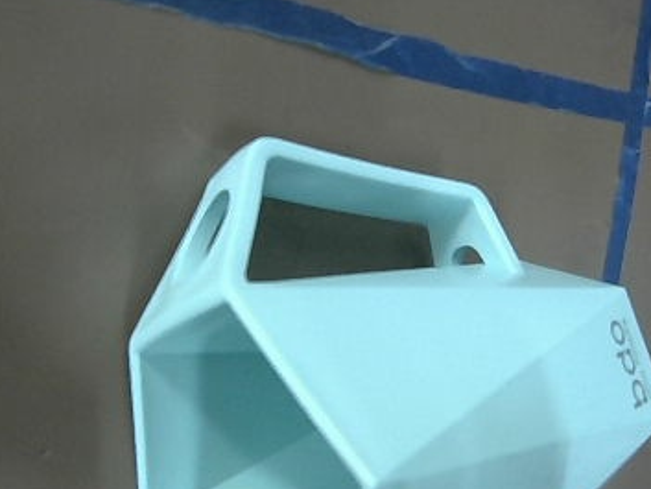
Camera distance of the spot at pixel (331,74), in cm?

Roughly 20.9 centimetres

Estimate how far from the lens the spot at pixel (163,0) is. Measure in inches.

Roughly 7.2 inches

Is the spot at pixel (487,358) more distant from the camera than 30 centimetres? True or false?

False

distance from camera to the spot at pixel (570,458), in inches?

Roughly 6.7 inches

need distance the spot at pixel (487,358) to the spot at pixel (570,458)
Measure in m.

Roughly 0.030 metres

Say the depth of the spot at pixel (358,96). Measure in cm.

Roughly 21.4 centimetres

